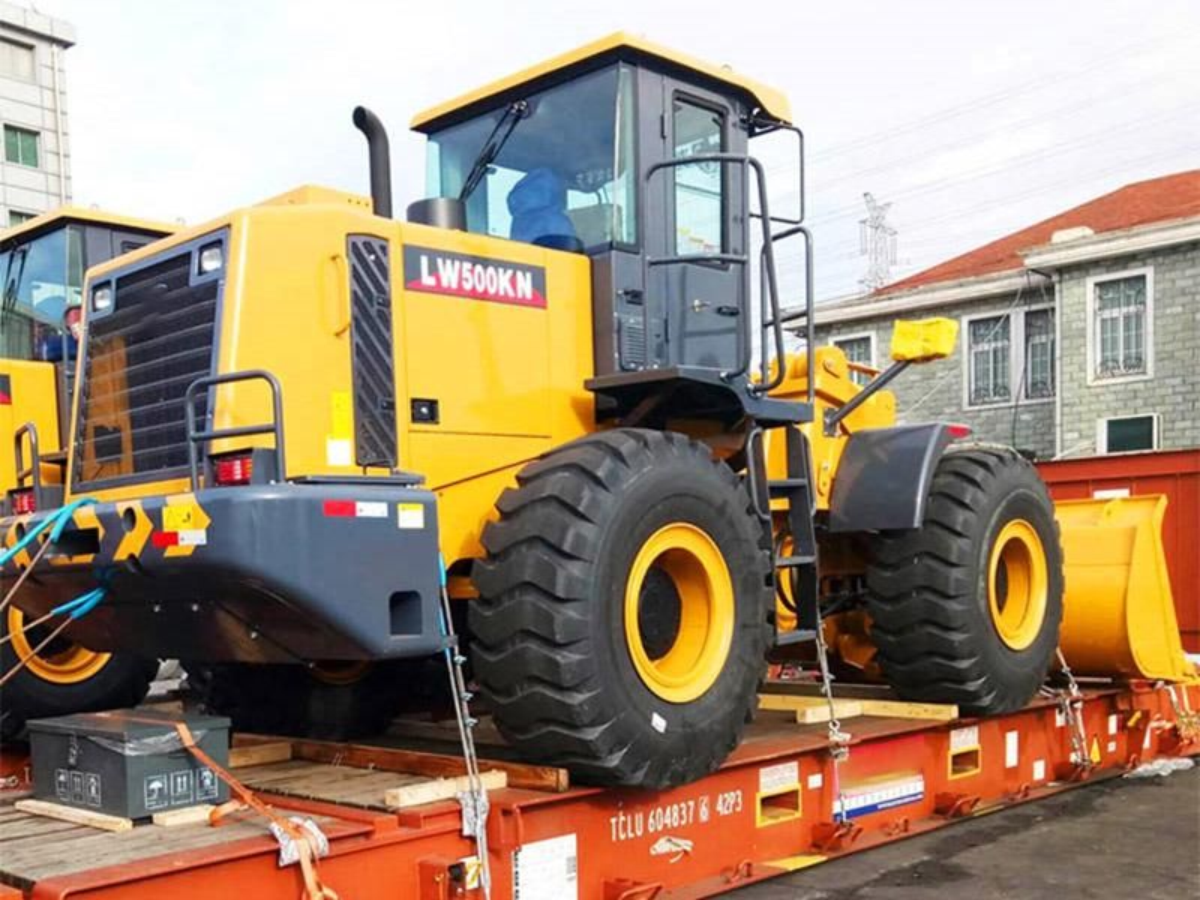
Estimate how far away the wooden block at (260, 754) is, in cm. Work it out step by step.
Edges: (228, 758), (292, 750)
True size ≈ 27.2 cm
Size in pixels = √((292 − 228)² + (758 − 750)²) = 64 px
Focal length ≈ 1280 px
Depth = focal length × true size ÷ size in pixels = 1280 × 27.2 ÷ 64 = 544.0 cm
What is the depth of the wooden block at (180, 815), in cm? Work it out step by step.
Edges: (151, 819), (211, 813)
True size ≈ 19.4 cm
Size in pixels = √((211 − 151)² + (819 − 813)²) = 60 px
Depth = focal length × true size ÷ size in pixels = 1280 × 19.4 ÷ 60 = 413.9 cm
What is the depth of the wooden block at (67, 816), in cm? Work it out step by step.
Edges: (14, 803), (133, 828)
True size ≈ 40.2 cm
Size in pixels = √((133 − 14)² + (828 − 803)²) = 122 px
Depth = focal length × true size ÷ size in pixels = 1280 × 40.2 ÷ 122 = 421.8 cm
